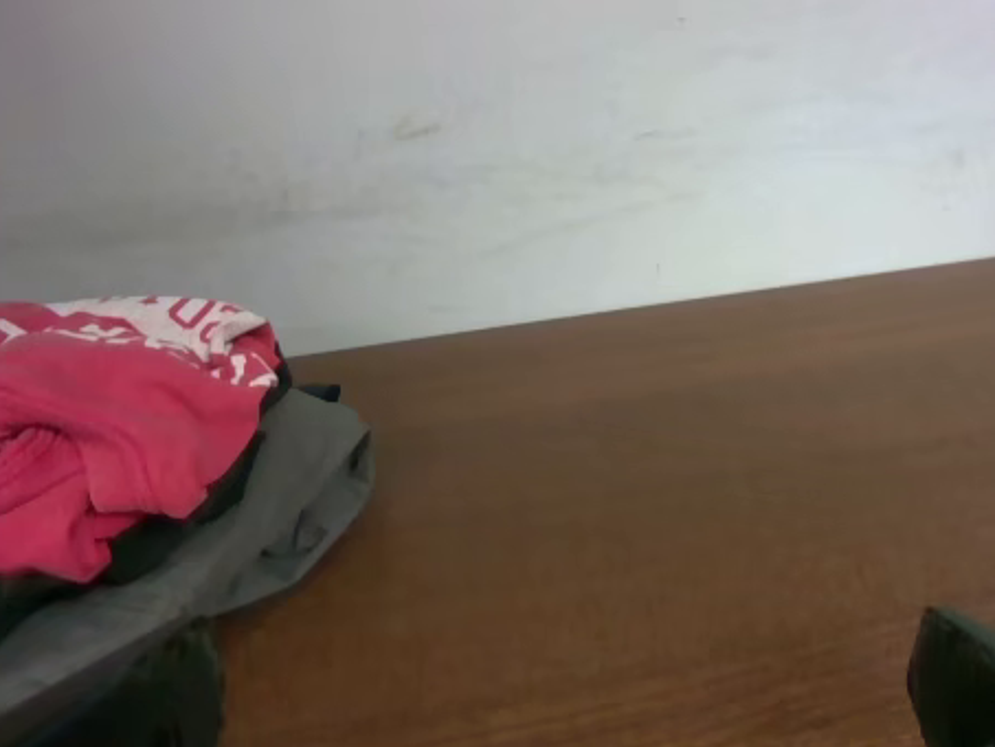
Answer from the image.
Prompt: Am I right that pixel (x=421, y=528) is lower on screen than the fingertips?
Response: No.

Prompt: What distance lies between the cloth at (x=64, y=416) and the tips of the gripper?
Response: Approx. 287 millimetres.

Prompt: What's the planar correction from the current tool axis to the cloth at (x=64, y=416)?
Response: 208 millimetres left and 63 millimetres down.

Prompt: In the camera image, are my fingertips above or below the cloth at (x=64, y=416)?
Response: Below.

